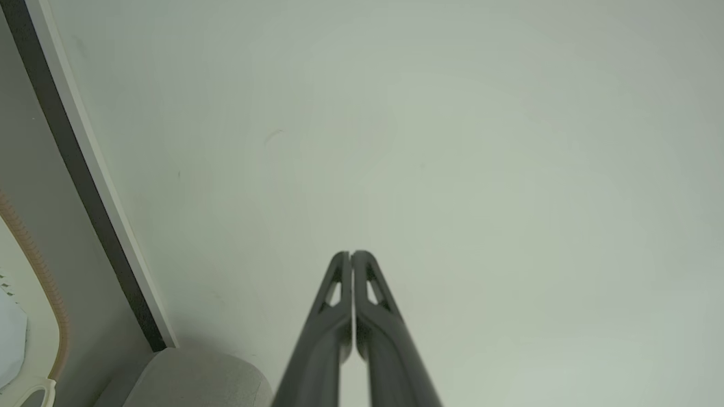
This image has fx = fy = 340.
In this picture, how far from the camera is point (57, 64)? A rough figure will do. -> 19 inches.
Is point (492, 38) in excess of 40 inches from the lens? (Y/N) -> N.
How far is point (323, 214) to point (619, 392)? A rough figure will do. -> 38 inches.
What is the distance between point (190, 263) and point (492, 38), measured point to point? A rough figure will do. -> 26 inches.
Determine whether point (85, 173) is located at a distance greater than 10 inches from the camera. (Y/N) -> Y.
Point (619, 392) is how far from the camera? A rough figure will do. -> 35 inches.
Compute the depth of point (190, 263) in camera coordinates. A rough figure will do. -> 26 inches.
